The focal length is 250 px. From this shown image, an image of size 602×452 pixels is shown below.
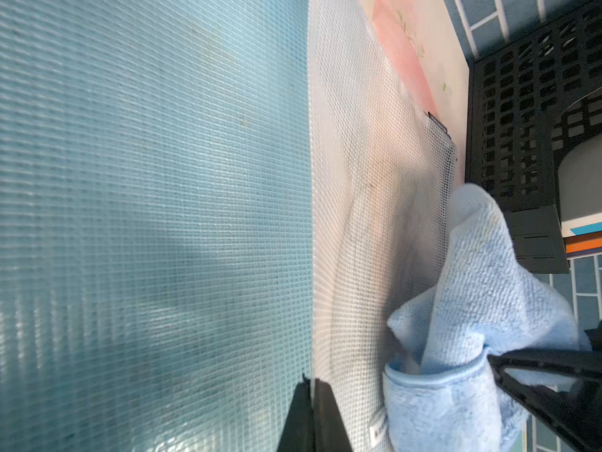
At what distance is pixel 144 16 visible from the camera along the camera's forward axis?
9.9 cm

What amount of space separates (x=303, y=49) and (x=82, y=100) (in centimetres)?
10.8

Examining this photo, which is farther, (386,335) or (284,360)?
(386,335)

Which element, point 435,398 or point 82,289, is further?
point 435,398

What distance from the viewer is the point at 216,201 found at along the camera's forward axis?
110 mm

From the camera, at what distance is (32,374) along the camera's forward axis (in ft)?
0.235

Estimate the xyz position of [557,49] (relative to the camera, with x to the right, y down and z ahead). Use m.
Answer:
(0.323, -0.207, 0.317)

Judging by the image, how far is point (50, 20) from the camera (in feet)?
0.273

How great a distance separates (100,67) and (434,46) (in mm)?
344

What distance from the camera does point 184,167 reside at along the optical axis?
0.339 ft

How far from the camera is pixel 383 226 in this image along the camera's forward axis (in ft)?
0.576

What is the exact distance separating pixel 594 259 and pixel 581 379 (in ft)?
2.358

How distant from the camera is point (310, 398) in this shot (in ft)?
0.265

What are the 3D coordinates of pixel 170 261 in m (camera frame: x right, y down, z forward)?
(-0.049, 0.013, 0.097)

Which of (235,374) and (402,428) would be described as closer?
(235,374)

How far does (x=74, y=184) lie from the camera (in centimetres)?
8.2

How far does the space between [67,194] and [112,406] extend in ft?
0.212
